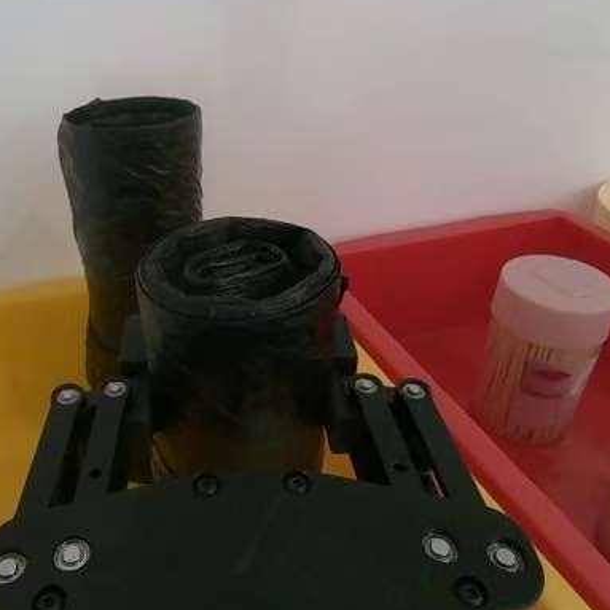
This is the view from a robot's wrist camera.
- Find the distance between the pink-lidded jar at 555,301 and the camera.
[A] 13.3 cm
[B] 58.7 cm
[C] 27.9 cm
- C
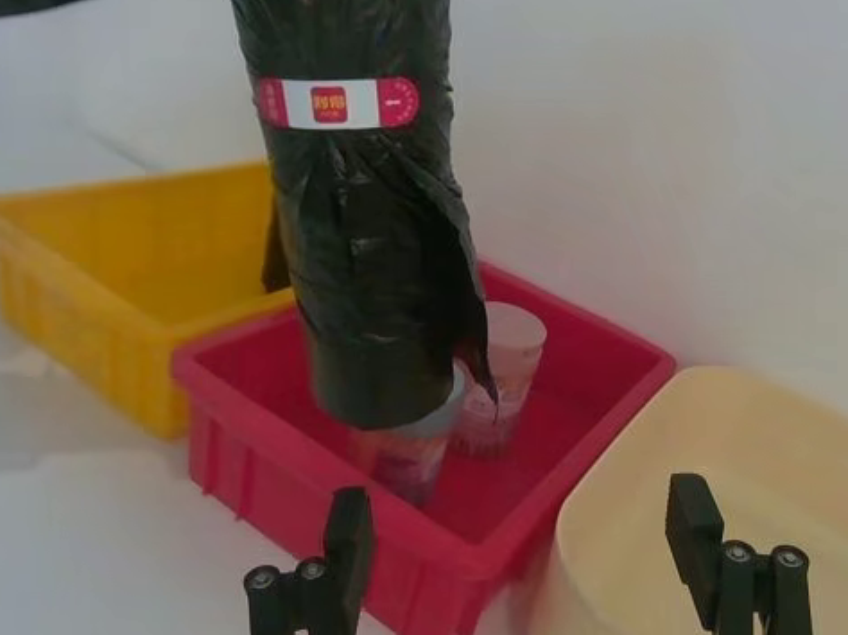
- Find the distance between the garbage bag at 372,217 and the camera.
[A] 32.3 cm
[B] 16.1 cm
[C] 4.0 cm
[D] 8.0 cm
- B
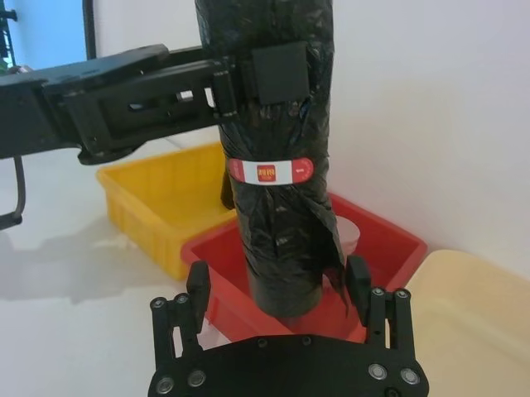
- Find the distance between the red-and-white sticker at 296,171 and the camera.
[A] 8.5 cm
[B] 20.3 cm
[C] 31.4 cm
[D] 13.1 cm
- D
